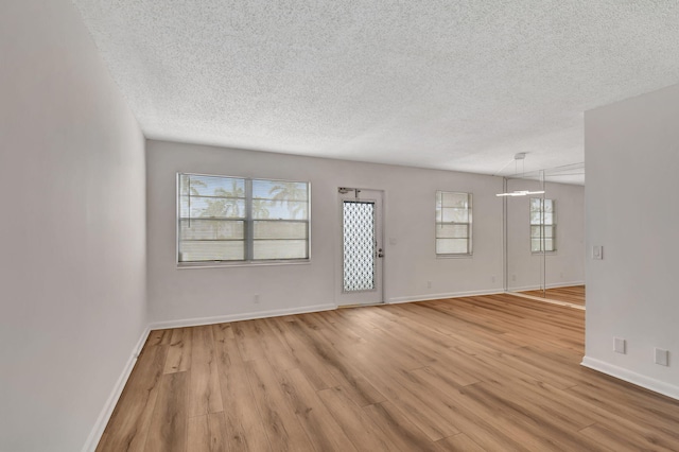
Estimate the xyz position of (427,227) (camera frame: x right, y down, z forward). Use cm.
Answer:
(175, 3, 598)

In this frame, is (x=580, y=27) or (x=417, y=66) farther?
(x=417, y=66)

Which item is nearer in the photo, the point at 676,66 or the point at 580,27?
the point at 580,27

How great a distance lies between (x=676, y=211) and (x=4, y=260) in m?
4.09

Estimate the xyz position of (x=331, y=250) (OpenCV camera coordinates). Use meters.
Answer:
(-0.14, 0.43, 5.14)

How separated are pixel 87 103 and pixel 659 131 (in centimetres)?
426

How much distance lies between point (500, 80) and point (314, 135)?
7.14 ft

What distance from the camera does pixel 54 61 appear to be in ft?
4.52

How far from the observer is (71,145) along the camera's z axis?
155 cm

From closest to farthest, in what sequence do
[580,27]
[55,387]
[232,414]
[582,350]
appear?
[55,387] < [580,27] < [232,414] < [582,350]

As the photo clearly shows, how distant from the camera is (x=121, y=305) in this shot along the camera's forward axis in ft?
8.45

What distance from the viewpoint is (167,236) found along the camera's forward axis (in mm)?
4164

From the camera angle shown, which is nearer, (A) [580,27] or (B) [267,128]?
(A) [580,27]

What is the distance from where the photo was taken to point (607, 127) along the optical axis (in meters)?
2.86

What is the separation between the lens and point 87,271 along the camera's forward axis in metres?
1.78

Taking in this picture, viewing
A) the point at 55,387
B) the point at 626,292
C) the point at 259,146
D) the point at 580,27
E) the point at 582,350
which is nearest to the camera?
the point at 55,387

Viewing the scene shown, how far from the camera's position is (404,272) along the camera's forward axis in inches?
227

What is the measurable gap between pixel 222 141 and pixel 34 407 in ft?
11.7

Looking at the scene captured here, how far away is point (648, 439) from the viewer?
187cm

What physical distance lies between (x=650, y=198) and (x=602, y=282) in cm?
84

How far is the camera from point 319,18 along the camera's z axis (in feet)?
5.66

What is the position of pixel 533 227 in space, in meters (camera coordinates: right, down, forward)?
(4.14, 0.03, 6.42)

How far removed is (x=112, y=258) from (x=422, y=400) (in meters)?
2.63
